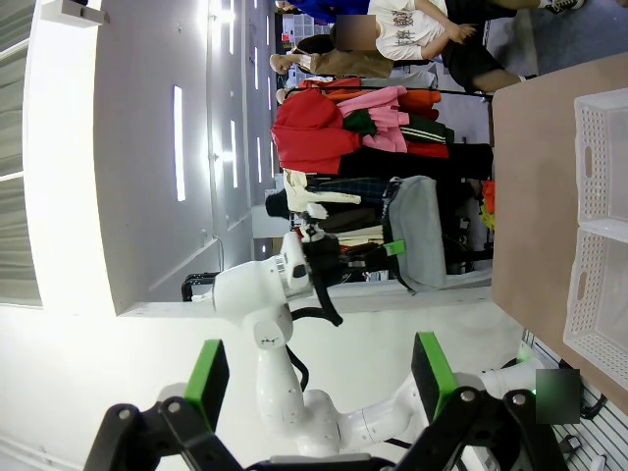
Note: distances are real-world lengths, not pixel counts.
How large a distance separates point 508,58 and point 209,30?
10.638 ft

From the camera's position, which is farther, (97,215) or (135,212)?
(135,212)

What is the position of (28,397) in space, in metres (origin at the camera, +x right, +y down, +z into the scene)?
(-2.382, 1.304, 2.034)

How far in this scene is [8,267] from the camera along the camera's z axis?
214.7cm

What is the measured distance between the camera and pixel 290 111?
1708mm

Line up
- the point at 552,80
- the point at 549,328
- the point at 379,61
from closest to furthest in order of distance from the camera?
the point at 552,80 < the point at 549,328 < the point at 379,61

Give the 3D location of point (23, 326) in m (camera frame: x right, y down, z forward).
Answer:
(-2.124, 0.620, 1.895)

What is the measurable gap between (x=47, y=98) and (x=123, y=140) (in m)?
0.597

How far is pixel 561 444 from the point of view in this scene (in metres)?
0.641

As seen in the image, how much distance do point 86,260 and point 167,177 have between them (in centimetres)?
108.2

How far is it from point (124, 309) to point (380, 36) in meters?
2.231

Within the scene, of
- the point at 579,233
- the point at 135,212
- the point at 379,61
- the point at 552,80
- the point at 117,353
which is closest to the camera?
the point at 579,233

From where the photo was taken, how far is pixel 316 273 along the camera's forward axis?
1.917ft

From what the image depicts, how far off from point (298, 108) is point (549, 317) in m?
1.451

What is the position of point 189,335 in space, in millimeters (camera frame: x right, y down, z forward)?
(-706, 528, 1865)

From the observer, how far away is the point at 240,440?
197.9cm

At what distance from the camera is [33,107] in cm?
155.5

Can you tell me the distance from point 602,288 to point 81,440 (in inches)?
127.65

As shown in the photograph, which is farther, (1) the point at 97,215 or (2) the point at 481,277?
(2) the point at 481,277

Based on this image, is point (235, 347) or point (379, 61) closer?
point (235, 347)

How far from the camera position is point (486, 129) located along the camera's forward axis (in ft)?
7.812

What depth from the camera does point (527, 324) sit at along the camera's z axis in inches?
29.51

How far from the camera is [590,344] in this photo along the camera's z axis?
0.471m
